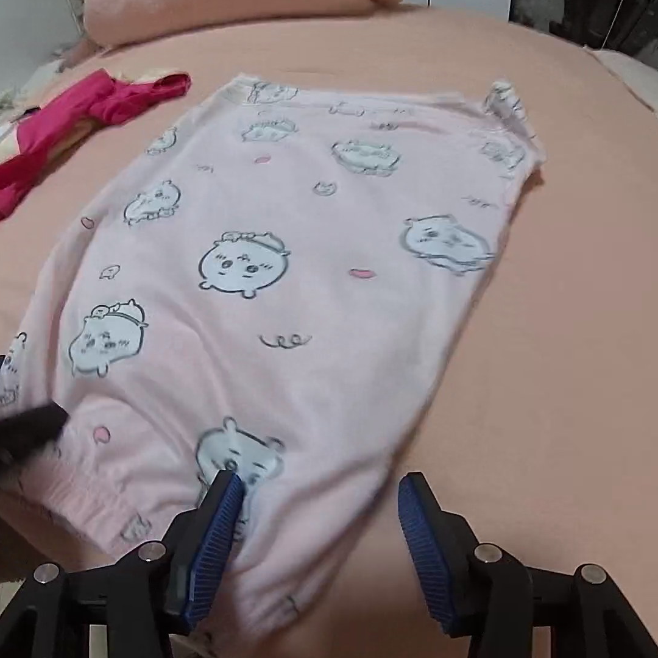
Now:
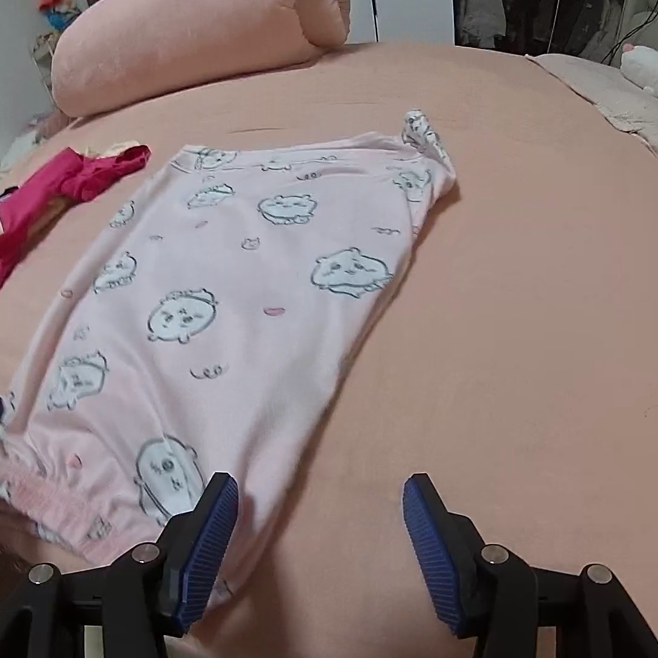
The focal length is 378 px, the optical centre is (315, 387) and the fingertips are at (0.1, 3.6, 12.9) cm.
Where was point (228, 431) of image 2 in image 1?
[313, 418]
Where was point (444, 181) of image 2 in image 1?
[535, 162]
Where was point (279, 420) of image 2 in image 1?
[374, 410]
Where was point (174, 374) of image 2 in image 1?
[239, 339]
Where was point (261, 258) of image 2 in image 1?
[338, 207]
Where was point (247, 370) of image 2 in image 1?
[333, 343]
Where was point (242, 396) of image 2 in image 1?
[329, 377]
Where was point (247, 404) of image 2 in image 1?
[336, 386]
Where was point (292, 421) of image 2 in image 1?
[389, 412]
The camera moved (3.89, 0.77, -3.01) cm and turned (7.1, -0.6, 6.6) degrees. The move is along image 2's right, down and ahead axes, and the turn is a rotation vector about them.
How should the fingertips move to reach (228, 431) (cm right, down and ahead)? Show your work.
Match in image 1: (313, 418)
Lens distortion: small
Corrected for the turn = (313, 418) rotated by (-7.1, 0.6, -6.6) degrees = (323, 466)
Parallax in x = 323 - 228 = 95 px
Pixels from centre = 323 - 315 = 8 px
Depth = (focal length * move right - pixels from centre * move ahead) / parallax = (378 * 3.89 - 8 * (-3.01)) / 95 = (1470.42 - (-24.08)) / 95 = 1494.5 / 95 = 15.7 cm
Right of the camera = (x - centre x) * depth / focal length = (228 - 315) * 15.7 / 378 = -3.6 cm
Down from the camera = (y - centre y) * depth / focal length = (431 - 387) * 15.7 / 378 = 1.8 cm
From the fingertips = (right, down, depth) - fingertips = (-3.6, 1.8, 15.7) - (0.1, 3.6, 12.9) = (-3.7, -1.8, 2.8) cm
Between the fingers? no
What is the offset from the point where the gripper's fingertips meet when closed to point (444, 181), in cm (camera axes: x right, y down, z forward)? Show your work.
Match in image 1: (535, 162)
Lens distortion: too large to triangulate
Depth by eye ~ 24.7 cm
Right of the camera ~ 9.9 cm
Down from the camera ~ -15.8 cm
From the fingertips = (right, down, depth) - fingertips = (9.9, -15.8, 24.7) - (0.1, 3.6, 12.9) = (9.8, -19.4, 11.8) cm
Between the fingers? no
